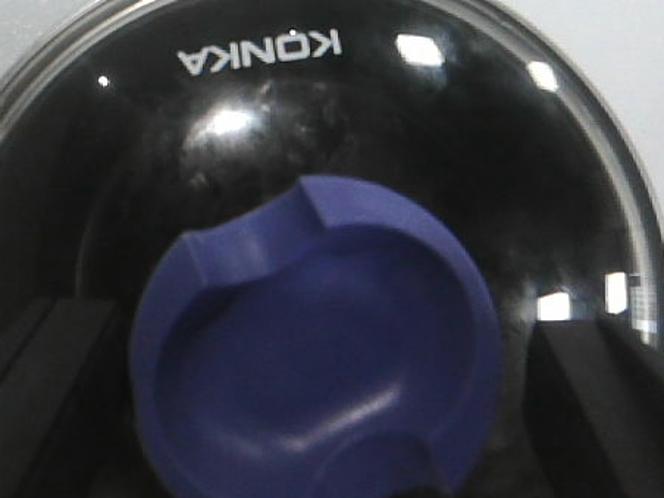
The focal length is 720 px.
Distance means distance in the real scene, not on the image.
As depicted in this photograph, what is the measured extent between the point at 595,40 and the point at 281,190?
15.6 cm

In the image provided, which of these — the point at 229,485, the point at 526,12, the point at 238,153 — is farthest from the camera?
the point at 526,12

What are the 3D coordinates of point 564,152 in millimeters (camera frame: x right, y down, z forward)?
(54, -22, 165)

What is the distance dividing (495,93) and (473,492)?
0.293 feet

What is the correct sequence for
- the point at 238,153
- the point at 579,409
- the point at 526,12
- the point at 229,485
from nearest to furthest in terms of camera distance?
the point at 579,409 < the point at 229,485 < the point at 238,153 < the point at 526,12

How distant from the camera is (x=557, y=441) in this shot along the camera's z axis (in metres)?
0.099

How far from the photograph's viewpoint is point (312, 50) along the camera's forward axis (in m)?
0.161

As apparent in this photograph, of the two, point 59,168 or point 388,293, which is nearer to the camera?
point 388,293

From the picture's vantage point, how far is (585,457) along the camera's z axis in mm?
90

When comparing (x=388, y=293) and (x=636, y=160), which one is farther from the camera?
(x=636, y=160)

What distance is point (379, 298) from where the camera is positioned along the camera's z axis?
0.397 feet

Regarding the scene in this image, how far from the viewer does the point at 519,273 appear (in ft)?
0.551

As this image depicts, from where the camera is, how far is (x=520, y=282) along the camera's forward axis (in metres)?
0.168

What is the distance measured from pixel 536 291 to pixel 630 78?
0.423 feet

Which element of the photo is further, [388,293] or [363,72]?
[363,72]

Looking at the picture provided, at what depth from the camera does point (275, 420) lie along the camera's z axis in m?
0.121

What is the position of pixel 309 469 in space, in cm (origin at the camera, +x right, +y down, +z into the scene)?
(-0.4, 3.5, 12.0)

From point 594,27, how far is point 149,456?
21.7 centimetres

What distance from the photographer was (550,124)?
0.163 meters

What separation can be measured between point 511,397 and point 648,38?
0.160 m

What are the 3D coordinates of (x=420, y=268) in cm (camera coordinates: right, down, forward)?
(1.5, 0.3, 11.9)

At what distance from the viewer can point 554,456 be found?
101 mm
